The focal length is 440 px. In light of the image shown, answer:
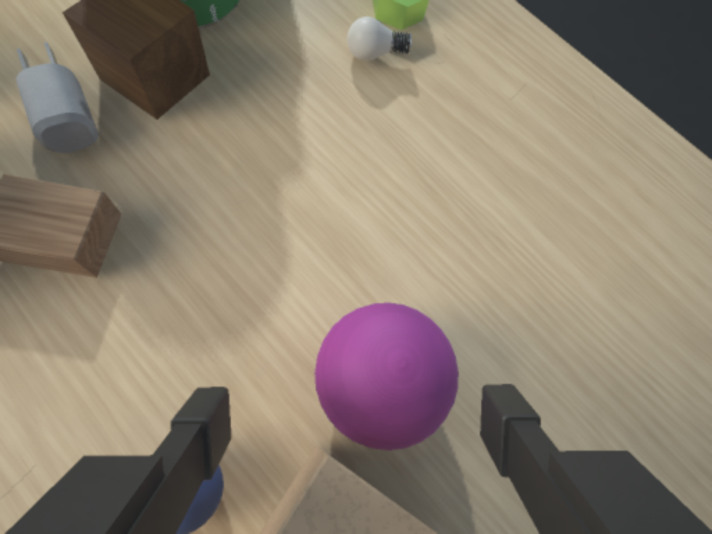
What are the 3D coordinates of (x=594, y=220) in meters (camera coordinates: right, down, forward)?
(0.135, -0.026, 0.249)

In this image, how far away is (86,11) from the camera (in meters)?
0.205

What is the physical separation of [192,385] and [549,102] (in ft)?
0.862

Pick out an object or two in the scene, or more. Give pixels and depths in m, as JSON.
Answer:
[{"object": "block", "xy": [54, 225], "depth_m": 0.186}, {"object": "bulb", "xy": [376, 39], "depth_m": 0.251}, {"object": "charger", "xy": [56, 106], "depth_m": 0.203}, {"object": "ball", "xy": [387, 376], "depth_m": 0.148}]

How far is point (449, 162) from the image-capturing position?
25.1 cm

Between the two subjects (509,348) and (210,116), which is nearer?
(509,348)

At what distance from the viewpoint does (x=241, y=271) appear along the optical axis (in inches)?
8.37

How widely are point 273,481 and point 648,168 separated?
0.896 feet

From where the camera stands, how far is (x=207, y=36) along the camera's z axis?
0.262 metres

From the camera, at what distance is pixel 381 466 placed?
190 millimetres

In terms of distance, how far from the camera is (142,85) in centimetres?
21.4

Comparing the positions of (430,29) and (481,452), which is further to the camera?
(430,29)

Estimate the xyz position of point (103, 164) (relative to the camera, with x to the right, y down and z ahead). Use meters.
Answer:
(-0.129, -0.052, 0.224)

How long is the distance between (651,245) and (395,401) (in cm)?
19.2

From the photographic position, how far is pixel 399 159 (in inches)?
9.73

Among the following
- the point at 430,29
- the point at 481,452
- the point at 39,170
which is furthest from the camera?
the point at 430,29

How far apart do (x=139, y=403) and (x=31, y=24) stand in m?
0.226

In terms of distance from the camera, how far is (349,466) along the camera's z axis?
188 mm
